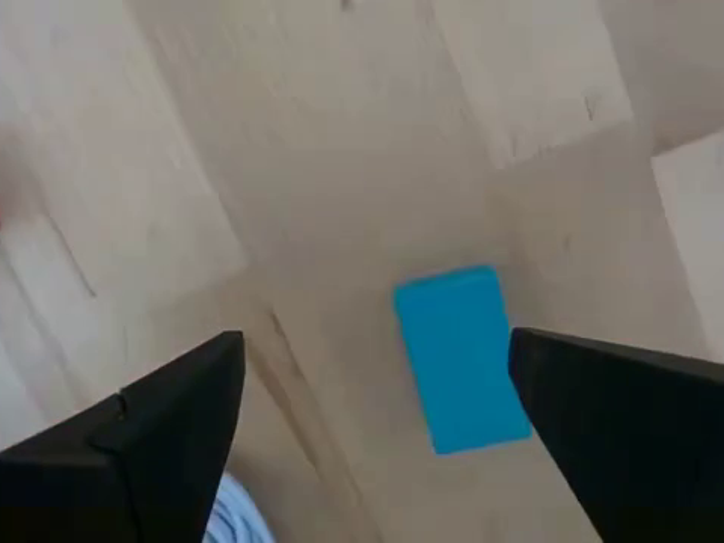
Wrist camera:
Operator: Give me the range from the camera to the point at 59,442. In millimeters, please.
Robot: 58 mm
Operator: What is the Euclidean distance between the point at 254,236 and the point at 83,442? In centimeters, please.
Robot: 12.9 cm
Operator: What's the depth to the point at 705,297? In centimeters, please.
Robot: 17.3 cm
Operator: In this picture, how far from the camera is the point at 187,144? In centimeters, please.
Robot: 17.7 cm
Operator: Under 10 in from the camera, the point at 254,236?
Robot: yes
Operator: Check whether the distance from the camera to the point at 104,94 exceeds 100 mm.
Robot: yes
